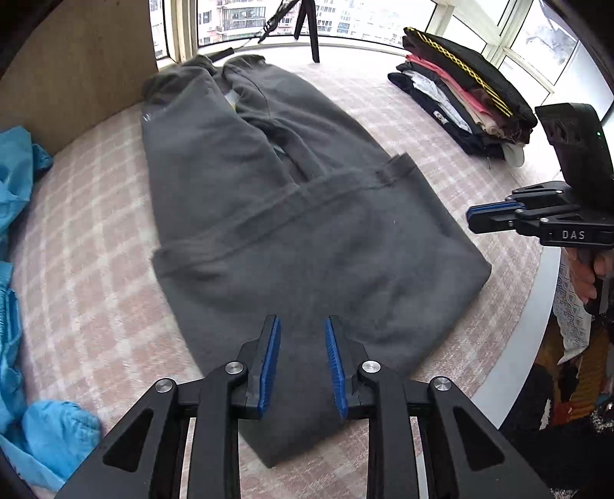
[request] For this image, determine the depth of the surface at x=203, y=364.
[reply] Around 126 mm
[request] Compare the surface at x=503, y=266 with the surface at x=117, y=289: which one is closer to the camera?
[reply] The surface at x=117, y=289
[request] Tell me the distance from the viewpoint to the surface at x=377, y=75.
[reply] Around 377 mm
